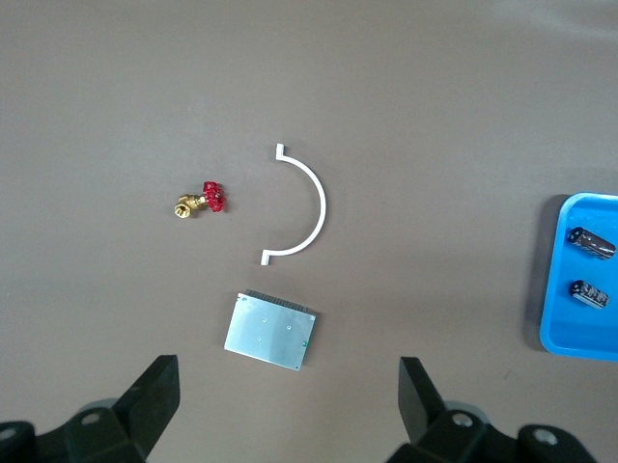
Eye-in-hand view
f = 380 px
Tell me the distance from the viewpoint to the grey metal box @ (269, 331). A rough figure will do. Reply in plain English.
Seen from the camera, the grey metal box @ (269, 331) lies at a depth of 24 inches.
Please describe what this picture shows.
The picture shows a brass valve with a red handle, a curved white piece and a silvery metal box on a plain grey-brown surface, with a blue tray holding two dark cylindrical components at the right and black gripper fingers at the bottom.
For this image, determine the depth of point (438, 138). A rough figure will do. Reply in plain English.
Point (438, 138) appears at a camera distance of 24 inches.
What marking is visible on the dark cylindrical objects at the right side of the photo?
They have light-coloured stripes on their dark sides.
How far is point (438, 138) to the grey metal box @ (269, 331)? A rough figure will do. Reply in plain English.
A string stretched from point (438, 138) to the grey metal box @ (269, 331) would measure 16 inches.
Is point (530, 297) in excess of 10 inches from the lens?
yep
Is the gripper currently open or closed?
The gripper is open.
